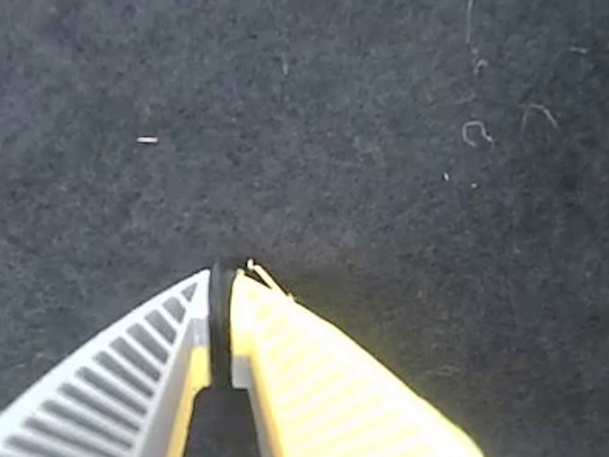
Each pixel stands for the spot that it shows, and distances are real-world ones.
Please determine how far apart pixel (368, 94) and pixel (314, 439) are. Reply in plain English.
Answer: ~5.9 centimetres
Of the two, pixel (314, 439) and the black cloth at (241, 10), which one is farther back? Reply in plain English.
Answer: The more distant is the black cloth at (241, 10).
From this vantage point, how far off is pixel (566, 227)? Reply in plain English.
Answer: Estimated at 13.1 centimetres.
